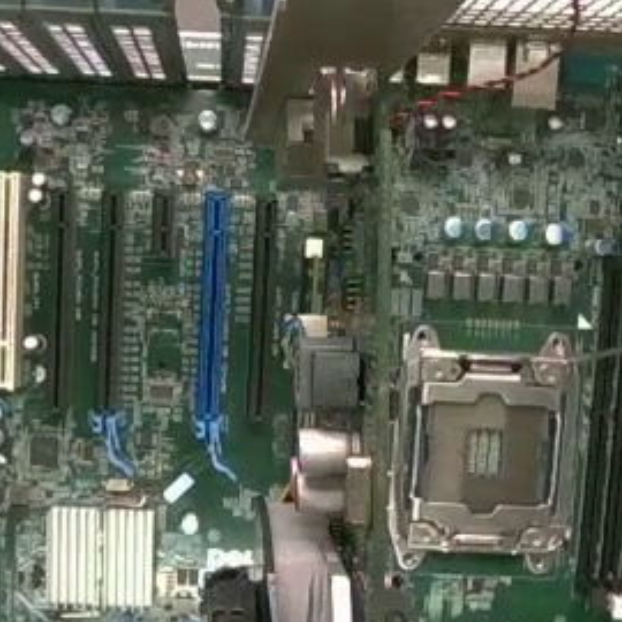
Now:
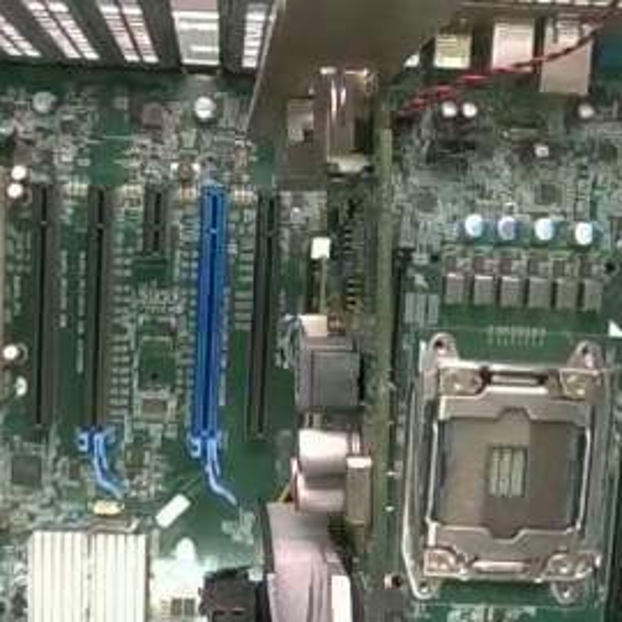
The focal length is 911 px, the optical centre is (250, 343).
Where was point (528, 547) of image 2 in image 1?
[504, 521]
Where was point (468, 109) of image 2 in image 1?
[448, 121]
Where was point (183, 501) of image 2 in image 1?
[187, 479]
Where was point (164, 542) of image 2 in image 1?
[171, 516]
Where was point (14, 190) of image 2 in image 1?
[35, 194]
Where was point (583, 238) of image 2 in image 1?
[554, 238]
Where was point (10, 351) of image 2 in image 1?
[30, 341]
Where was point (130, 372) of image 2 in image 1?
[139, 360]
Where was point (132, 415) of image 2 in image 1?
[141, 400]
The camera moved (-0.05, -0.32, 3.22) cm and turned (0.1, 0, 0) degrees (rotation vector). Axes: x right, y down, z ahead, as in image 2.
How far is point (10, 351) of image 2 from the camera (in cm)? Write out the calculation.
Match in image 1: (30, 341)
Lens distortion: small
Corrected for the turn = (30, 341) rotated by (-0.1, 0, 0) degrees = (30, 343)
Disparity in x = 30 - 10 = 20 px
Pixels from centre = 30 - 250 = -220 px
Depth = (focal length * move right - pixels from centre * move ahead) / disparity = (911 * (-0.05) - (-220) * 3.22) / 20 = (-45.55 - (-708.4)) / 20 = 662.85 / 20 = 33.1 cm
